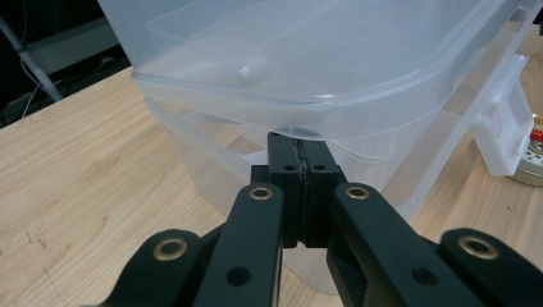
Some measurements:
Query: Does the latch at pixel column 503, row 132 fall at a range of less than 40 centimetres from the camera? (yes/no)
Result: yes
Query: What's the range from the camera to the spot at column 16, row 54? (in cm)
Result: 131.2 centimetres
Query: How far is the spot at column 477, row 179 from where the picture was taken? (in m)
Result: 0.239 metres
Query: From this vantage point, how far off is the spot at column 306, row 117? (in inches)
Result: 4.9 inches
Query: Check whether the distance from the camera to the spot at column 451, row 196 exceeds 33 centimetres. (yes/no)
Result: no
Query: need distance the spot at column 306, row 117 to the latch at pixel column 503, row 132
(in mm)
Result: 160 millimetres
